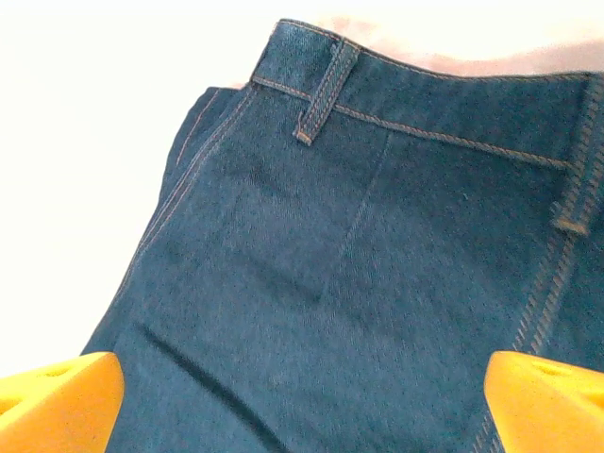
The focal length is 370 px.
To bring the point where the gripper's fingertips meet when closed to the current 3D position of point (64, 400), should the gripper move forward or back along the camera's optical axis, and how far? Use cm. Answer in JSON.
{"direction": "back", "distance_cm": 2.1}

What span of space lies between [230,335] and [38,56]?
0.415 m

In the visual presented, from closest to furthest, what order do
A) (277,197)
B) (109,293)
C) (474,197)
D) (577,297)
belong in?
1. (577,297)
2. (474,197)
3. (277,197)
4. (109,293)

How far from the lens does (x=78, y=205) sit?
0.346 m

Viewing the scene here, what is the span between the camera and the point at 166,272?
9.94 inches

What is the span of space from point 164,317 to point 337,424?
0.425 ft

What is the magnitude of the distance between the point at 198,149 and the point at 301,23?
4.30 inches

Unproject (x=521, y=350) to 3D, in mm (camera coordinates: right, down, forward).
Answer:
(92, 50, 154)

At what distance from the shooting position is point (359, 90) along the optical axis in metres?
0.223

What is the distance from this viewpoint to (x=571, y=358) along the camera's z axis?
0.147 metres

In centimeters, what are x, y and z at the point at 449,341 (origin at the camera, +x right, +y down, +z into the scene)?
(6.7, 5.0, 16.7)

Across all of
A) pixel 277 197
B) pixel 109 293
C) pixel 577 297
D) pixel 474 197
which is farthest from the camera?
pixel 109 293

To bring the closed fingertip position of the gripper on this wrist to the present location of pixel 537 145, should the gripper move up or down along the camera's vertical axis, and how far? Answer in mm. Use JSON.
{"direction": "up", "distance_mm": 74}

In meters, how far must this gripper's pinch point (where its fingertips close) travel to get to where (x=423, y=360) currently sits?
0.098

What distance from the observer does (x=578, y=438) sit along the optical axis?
0.065 meters

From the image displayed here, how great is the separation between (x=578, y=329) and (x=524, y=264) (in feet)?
0.104

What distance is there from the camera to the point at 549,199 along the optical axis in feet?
0.529

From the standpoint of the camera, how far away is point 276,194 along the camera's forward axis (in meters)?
0.234

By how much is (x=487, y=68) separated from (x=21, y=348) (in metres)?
0.447

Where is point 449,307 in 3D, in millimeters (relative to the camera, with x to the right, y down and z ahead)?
(68, 35, 170)

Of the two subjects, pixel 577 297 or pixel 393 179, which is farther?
pixel 393 179

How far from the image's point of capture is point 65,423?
7.3 centimetres

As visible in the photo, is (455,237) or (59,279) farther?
(59,279)

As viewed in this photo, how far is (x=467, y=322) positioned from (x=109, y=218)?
0.967 feet

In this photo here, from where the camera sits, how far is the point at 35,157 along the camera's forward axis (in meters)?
0.390

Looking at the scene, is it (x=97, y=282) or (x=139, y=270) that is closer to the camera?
(x=139, y=270)

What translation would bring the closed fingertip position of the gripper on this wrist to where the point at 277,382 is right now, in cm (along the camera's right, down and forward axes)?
(-1.4, 4.8, 11.0)
